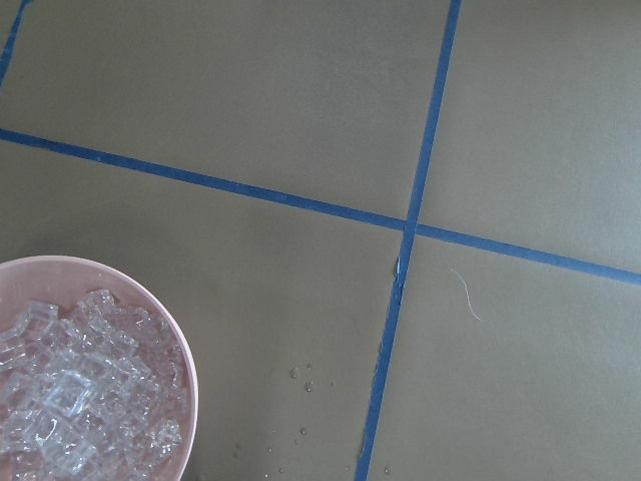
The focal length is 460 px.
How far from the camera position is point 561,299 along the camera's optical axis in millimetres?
416

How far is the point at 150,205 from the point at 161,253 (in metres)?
0.044

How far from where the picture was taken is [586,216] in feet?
1.407

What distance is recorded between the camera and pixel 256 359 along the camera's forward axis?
398 millimetres

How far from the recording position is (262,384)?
1.296 feet

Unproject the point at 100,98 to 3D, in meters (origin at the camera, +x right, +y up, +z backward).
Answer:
(-0.204, 0.130, -0.428)

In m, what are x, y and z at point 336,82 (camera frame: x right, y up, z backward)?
(0.014, 0.148, -0.439)

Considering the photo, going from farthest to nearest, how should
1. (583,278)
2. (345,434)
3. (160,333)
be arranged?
(583,278) > (345,434) > (160,333)

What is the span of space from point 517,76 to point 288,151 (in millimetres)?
233

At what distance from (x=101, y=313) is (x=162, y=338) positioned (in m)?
0.052

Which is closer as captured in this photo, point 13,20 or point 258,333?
point 258,333

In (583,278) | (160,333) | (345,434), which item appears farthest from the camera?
(583,278)

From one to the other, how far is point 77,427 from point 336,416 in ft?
0.656

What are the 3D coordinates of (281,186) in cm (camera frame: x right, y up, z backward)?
(-3.6, 4.7, -42.2)

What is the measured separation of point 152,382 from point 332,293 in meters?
0.161

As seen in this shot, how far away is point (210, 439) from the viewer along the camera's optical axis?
1.269 ft

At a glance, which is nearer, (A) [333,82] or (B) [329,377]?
(B) [329,377]

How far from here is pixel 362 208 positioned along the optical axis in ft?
1.384

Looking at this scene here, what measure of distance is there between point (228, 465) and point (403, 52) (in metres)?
0.404

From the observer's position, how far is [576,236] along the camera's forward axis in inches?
16.76

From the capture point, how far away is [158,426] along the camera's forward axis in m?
0.349

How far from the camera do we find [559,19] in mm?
459
